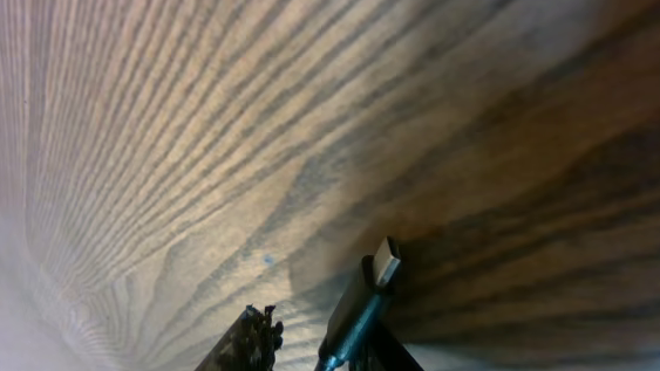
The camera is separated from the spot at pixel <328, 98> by 7 centimeters.
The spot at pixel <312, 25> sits 7 centimeters from the camera.
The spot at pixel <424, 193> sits 7 centimeters from the camera.
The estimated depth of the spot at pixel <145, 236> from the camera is 16 centimeters.
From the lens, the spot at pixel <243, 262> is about 12 centimeters away.
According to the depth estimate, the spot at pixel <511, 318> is 7 centimeters from the camera.
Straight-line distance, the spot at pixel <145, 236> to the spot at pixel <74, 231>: 10 centimeters.
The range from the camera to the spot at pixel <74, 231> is 23 centimeters.
